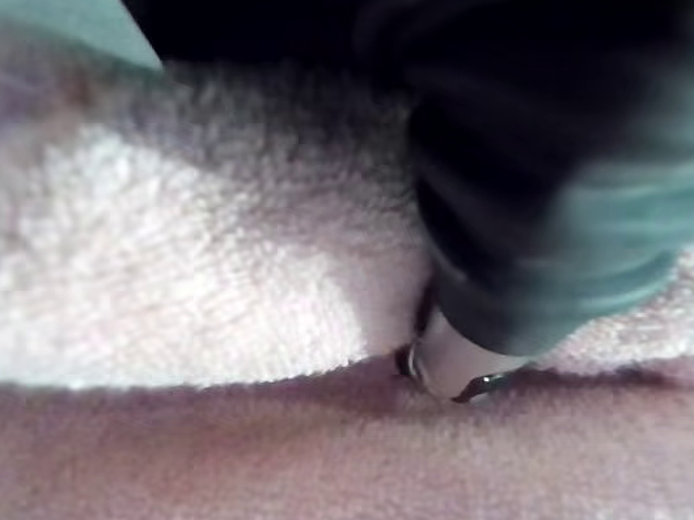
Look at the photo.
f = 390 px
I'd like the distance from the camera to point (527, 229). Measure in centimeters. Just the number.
5.6
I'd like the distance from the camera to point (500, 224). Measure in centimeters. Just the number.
5.9
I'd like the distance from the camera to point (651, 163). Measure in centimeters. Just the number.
4.5
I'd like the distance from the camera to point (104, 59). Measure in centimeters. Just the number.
8.7
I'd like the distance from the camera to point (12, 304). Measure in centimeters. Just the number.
9.4
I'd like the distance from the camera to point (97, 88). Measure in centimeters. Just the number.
9.0
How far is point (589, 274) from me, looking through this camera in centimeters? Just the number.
6.5
